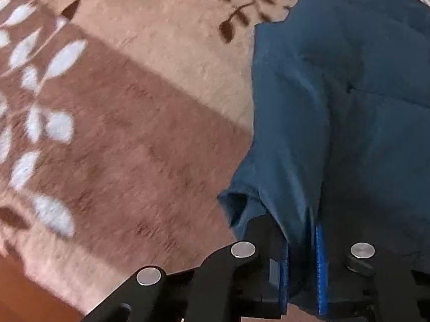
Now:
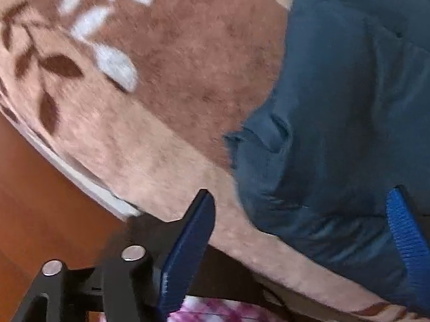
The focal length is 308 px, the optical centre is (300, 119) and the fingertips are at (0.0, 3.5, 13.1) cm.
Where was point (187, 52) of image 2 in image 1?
[114, 187]
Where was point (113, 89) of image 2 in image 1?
[55, 238]
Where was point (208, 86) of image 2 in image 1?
[138, 220]
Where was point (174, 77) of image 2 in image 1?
[105, 217]
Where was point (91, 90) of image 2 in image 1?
[39, 240]
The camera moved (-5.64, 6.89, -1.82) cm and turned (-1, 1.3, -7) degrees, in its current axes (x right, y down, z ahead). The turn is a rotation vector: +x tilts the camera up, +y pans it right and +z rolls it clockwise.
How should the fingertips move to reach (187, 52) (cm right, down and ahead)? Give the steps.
Match in image 1: (114, 187)
Lens distortion: too large to triangulate
Estimated depth ≈ 18.3 cm
Right of the camera ≈ -7.2 cm
Down from the camera ≈ -4.3 cm
From the fingertips = (right, down, depth) - fingertips = (-7.2, -4.3, 18.3) - (0.0, 3.5, 13.1) = (-7.2, -7.8, 5.2) cm
Between the fingers? no
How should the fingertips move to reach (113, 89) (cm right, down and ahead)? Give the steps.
Match in image 1: (55, 238)
Lens distortion: too large to triangulate
Estimated depth ≈ 15.0 cm
Right of the camera ≈ -10.6 cm
Down from the camera ≈ -1.7 cm
From the fingertips = (right, down, depth) - fingertips = (-10.6, -1.7, 15.0) - (0.0, 3.5, 13.1) = (-10.6, -5.2, 1.9) cm
Between the fingers? no
